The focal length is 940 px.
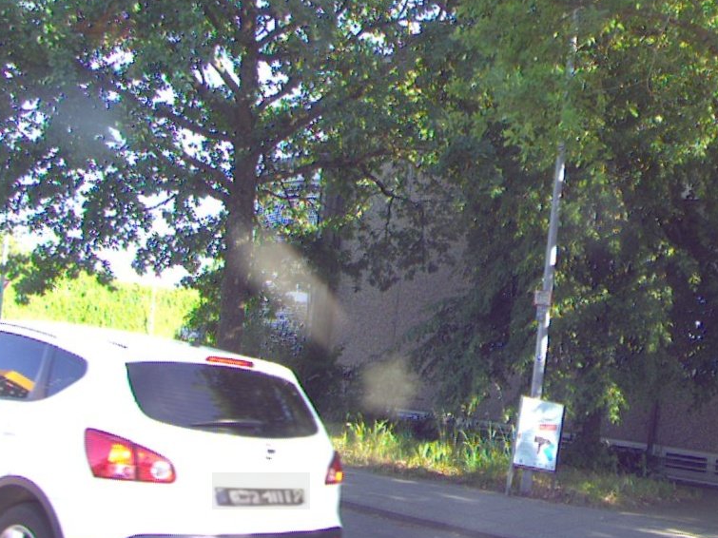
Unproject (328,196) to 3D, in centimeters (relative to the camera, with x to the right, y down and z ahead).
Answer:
(-65, -165, 2358)

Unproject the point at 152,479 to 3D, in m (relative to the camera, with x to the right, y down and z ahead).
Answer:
(-0.94, 0.95, 4.45)

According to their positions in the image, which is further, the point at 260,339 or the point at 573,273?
the point at 260,339

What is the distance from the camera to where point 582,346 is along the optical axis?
13796 millimetres

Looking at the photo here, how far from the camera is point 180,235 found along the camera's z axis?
2128 centimetres

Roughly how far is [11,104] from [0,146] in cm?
104

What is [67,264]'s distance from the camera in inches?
798

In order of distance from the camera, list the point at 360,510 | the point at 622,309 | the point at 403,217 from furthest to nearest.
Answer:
the point at 403,217 → the point at 622,309 → the point at 360,510

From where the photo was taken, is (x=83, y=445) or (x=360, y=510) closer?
(x=83, y=445)

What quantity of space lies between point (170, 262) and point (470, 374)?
9591mm

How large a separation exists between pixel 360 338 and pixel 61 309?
56.2m

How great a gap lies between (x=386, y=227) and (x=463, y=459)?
1243 centimetres

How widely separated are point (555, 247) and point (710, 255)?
5.13 metres

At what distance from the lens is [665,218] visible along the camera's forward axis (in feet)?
47.1

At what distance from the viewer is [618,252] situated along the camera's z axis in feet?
45.4

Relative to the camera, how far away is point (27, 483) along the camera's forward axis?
15.7 ft

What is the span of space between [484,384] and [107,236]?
1211cm

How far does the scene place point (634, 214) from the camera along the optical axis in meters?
14.0

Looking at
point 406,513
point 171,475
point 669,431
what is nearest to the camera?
point 171,475

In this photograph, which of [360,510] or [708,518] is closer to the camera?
[360,510]

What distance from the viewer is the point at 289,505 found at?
189 inches

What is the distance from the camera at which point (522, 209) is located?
1322cm

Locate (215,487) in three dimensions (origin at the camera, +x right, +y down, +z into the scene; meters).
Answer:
(-0.67, 1.00, 4.53)
